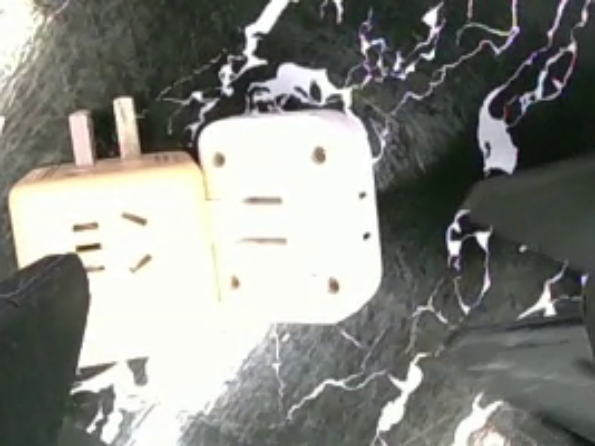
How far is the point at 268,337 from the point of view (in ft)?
1.096

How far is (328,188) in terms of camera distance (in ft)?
0.854

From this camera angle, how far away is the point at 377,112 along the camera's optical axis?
327 millimetres

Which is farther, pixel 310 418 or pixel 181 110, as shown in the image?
pixel 310 418

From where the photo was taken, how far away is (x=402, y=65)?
32.5 centimetres

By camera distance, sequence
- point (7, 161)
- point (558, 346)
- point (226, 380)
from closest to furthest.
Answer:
point (558, 346)
point (7, 161)
point (226, 380)

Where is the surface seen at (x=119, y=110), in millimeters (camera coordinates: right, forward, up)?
(-60, 297, 38)

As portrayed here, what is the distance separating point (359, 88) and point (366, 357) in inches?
4.12

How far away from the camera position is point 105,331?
265 millimetres

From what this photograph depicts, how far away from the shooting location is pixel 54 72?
0.305 metres

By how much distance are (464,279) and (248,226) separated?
0.376 feet

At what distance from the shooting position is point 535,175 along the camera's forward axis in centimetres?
30.4

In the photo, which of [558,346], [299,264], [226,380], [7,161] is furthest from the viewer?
[226,380]

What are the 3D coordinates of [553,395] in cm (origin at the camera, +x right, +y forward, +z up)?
(6.8, 22.9, -4.6)

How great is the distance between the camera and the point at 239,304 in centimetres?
27.2

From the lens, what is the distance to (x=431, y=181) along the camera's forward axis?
335mm

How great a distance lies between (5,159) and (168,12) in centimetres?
7.6

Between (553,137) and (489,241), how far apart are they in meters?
0.049

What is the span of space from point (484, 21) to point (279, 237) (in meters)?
0.129

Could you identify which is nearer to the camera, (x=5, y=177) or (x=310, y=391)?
(x=5, y=177)

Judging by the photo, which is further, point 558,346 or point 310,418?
point 310,418

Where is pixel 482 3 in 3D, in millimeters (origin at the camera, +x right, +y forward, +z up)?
(71, 327, 84)

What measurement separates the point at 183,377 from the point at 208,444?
0.093ft
